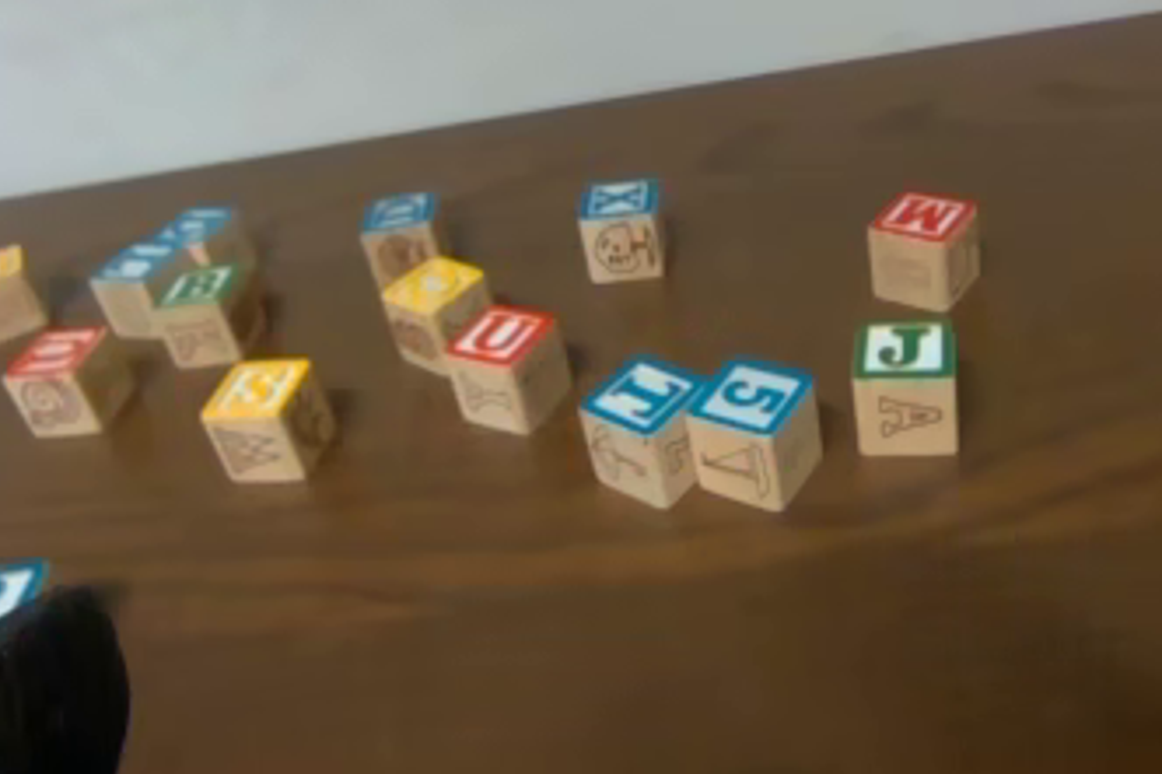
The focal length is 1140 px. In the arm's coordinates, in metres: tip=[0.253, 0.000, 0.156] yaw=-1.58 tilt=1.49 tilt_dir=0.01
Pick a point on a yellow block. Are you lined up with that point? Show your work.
Yellow block: pixel (264, 383)
Going straight down, the gripper lands: below the picture
Error right in the picture: about -0.166 m
Error up in the picture: about 0.250 m
Picture right, in the arm's axes = (cos(yaw), sin(yaw)) = (cos(-1.58), sin(-1.58)) = (-0.009, -1.000)
Picture up, in the arm's axes = (-sin(yaw), cos(yaw)) = (1.000, -0.009)
Move = error right * picture right + error up * picture up = -0.166 * (-0.009, -1.000) + 0.250 * (1.000, -0.009) = (0.251, 0.164) m
Goal = tip + move = (0.253, 0.000) + (0.251, 0.164) = (0.504, 0.164) m
Length of the move = sqrt(0.251^2 + 0.164^2) = 0.300 m
Lined up (within 0.02 m)? 0.300 >= 0.02, so no
